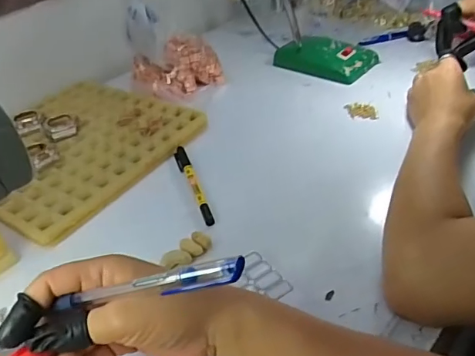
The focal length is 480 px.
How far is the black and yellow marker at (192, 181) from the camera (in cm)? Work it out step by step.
Edges: (176, 148), (212, 225)
Physical span across the line of sight ~ 9.4 cm
Span in the image = sqrt((212 - 176)**2 + (225 - 148)**2) = 85 px
Distance from the camera = focal length * physical span / span in the image = 480 * 9.4 / 85 = 53.1 cm
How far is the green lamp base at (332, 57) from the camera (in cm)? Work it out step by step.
Edges: (280, 47), (369, 70)
Physical span across the line of sight ~ 14.0 cm
Span in the image = sqrt((369 - 280)**2 + (70 - 47)**2) = 92 px
Distance from the camera = focal length * physical span / span in the image = 480 * 14.0 / 92 = 73.0 cm
